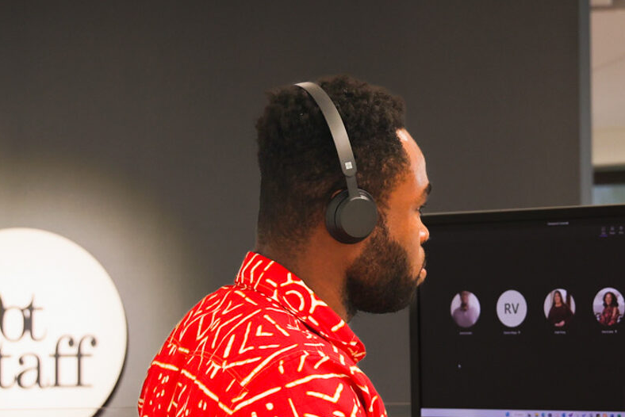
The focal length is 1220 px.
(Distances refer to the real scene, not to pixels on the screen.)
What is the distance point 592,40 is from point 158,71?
1885mm

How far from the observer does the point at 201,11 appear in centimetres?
403

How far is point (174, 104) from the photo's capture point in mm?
4032

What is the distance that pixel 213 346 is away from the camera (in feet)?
3.86

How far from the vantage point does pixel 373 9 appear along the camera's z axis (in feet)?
13.1

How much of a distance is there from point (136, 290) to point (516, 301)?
226 cm

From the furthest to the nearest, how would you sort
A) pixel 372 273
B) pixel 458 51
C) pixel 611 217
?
1. pixel 458 51
2. pixel 611 217
3. pixel 372 273

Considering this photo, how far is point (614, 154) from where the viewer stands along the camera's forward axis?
7.39 metres

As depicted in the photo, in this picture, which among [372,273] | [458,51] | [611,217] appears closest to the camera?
[372,273]

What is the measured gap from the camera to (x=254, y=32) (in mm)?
4014

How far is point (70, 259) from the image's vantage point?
396cm

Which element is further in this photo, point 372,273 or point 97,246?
point 97,246

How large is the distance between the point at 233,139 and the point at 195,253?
15.3 inches

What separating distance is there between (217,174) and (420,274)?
2.63 meters

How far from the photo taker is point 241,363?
1135 mm

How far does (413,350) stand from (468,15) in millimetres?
2170

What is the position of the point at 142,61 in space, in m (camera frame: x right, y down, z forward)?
(-0.55, -0.48, 4.04)

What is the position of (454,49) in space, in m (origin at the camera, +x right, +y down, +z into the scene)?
(0.46, -0.51, 3.96)

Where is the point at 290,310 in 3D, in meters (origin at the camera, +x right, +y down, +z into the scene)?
(-0.02, 0.10, 1.25)

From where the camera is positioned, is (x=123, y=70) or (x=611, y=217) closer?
(x=611, y=217)

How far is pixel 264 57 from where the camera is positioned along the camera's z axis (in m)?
4.01

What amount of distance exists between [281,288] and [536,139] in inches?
109

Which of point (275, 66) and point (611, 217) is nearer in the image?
point (611, 217)
